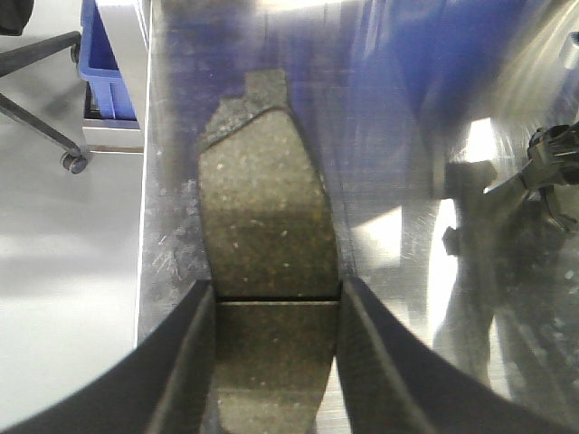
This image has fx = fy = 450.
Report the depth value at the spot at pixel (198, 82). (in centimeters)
46.1 cm
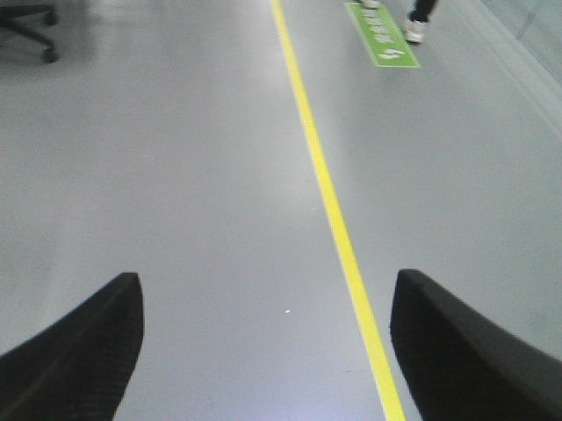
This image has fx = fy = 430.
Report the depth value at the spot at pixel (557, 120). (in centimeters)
219.5 cm
